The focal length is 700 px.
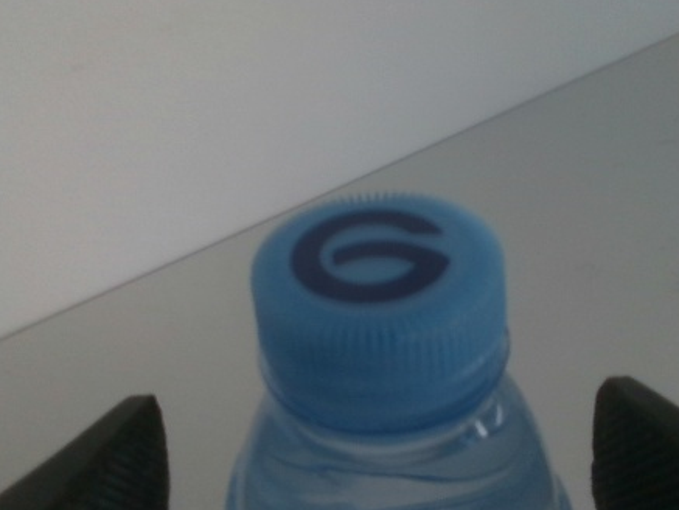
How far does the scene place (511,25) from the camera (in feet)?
1.43

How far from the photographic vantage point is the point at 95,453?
0.10 meters

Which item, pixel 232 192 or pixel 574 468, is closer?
pixel 574 468

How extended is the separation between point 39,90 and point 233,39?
0.292ft

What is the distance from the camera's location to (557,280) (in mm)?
330

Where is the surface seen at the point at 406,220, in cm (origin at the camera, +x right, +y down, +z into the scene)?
(3.6, -1.9, 38.0)

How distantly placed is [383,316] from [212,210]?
11.5 cm

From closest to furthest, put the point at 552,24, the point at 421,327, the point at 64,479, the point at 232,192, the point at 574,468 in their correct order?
the point at 64,479 < the point at 574,468 < the point at 421,327 < the point at 232,192 < the point at 552,24

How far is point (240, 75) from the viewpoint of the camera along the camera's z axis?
13.54 inches

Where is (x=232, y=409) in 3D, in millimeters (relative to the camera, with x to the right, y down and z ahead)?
(-43, 63, 287)

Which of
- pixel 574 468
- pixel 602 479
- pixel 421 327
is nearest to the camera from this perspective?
pixel 602 479

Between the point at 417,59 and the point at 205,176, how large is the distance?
141mm

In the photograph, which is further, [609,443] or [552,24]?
[552,24]

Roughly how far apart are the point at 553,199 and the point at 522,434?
16.3 centimetres

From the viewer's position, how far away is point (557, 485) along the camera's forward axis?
24.4 cm

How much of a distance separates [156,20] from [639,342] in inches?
9.73

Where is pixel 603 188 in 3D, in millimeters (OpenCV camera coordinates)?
(147, -37, 387)

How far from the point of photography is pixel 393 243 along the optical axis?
0.36m

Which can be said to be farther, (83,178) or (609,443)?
(83,178)

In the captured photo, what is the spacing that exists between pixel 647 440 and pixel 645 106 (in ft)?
1.36

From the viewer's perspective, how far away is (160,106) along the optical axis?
0.33 m

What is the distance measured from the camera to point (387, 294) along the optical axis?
1.100 ft

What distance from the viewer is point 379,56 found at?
38.8 centimetres
